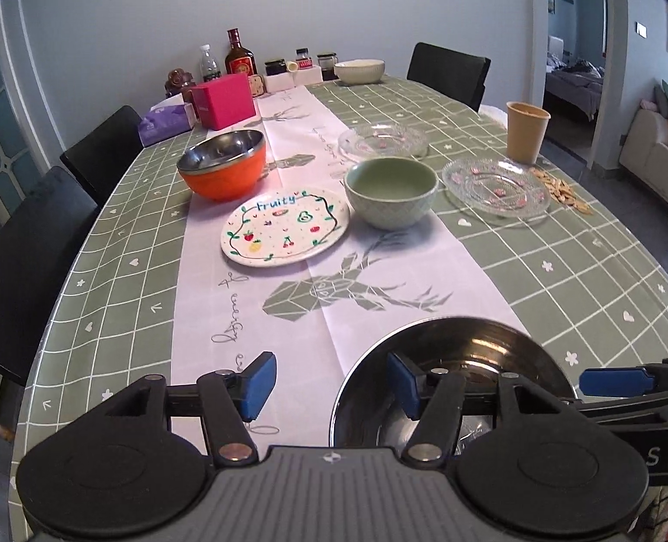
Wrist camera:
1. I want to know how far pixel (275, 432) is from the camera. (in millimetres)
200
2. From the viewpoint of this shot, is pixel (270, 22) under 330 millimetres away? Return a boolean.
false
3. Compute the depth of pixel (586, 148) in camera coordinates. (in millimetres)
2052
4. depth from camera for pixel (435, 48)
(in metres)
0.741
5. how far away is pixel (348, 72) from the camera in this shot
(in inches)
31.1
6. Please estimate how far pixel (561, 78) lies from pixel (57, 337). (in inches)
165.3
